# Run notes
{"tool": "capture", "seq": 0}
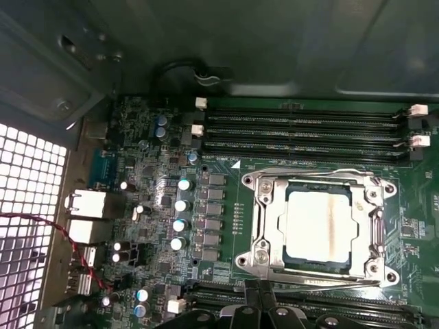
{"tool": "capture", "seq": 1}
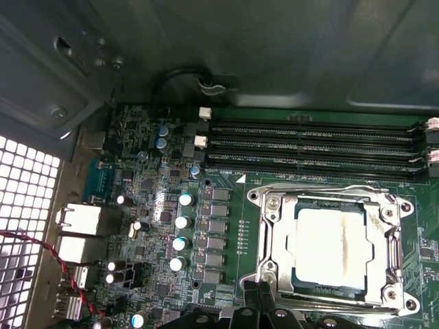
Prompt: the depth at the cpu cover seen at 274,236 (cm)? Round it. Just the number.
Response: 17

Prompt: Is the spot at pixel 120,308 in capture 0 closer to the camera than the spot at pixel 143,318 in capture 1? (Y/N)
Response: N.

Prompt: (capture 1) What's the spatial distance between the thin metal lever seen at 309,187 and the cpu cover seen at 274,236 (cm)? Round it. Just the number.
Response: 4

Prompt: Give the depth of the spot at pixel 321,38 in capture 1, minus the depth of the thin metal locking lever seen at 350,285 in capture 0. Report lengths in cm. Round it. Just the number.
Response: -5

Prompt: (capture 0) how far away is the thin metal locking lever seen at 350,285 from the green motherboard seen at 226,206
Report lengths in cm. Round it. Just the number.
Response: 10

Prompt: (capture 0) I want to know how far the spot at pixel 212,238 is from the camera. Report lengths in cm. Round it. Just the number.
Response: 19

